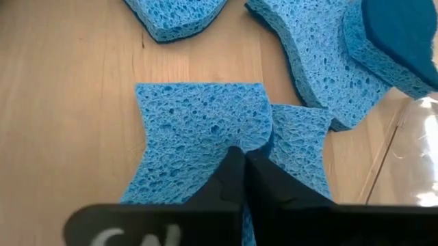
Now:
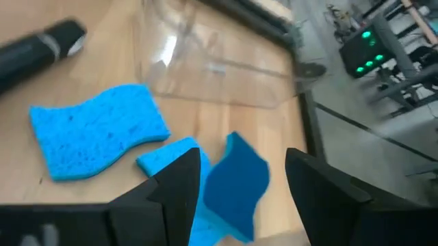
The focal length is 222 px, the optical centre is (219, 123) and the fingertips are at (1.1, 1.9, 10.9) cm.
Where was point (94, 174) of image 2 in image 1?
[203, 26]
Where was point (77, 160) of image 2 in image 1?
[180, 3]
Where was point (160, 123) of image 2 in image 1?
out of view
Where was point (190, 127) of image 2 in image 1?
out of view
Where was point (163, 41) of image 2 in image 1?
out of view
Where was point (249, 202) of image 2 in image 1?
[422, 38]
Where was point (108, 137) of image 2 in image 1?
out of view
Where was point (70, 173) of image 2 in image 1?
[176, 23]
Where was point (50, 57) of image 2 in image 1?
out of view
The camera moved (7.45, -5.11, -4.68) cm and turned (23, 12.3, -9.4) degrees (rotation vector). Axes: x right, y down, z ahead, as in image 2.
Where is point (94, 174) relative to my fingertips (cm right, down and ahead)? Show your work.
In image 1: (203, 26)
Lens distortion: small
Corrected for the turn = (203, 26) rotated by (-23, -12.3, 9.4) degrees = (165, 114)
Disparity in x = 165 - 94 = 71 px
Pixels from centre = 165 - 219 = -54 px
Depth = (focal length * move right - pixels from centre * move ahead) / disparity = (222 * 7.45 - (-54) * (-4.68)) / 71 = (1653.9 - 252.72) / 71 = 1401.18 / 71 = 19.7 cm
Right of the camera = (x - centre x) * depth / focal length = (94 - 219) * 19.7 / 222 = -11.1 cm
Down from the camera = (y - centre y) * depth / focal length = (174 - 123) * 19.7 / 222 = 4.5 cm
From the fingertips = (right, down, depth) - fingertips = (-11.1, 4.5, 19.7) - (1.1, 1.9, 10.9) = (-12.2, 2.6, 8.8) cm
Between the fingers? no
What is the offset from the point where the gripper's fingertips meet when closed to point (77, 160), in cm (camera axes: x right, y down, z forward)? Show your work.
In image 1: (180, 3)
Lens distortion: small
Corrected for the turn = (180, 3) rotated by (-23, -12.3, 9.4) degrees = (148, 91)
Disparity in x = 148 - 77 = 71 px
Pixels from centre = 148 - 219 = -71 px
Depth = (focal length * move right - pixels from centre * move ahead) / disparity = (222 * 7.45 - (-71) * (-4.68)) / 71 = (1653.9 - 332.28) / 71 = 1321.62 / 71 = 18.6 cm
Right of the camera = (x - centre x) * depth / focal length = (77 - 219) * 18.6 / 222 = -11.9 cm
Down from the camera = (y - centre y) * depth / focal length = (160 - 123) * 18.6 / 222 = 3.1 cm
From the fingertips = (right, down, depth) - fingertips = (-11.9, 3.1, 18.6) - (1.1, 1.9, 10.9) = (-13.0, 1.2, 7.7) cm
Between the fingers? no
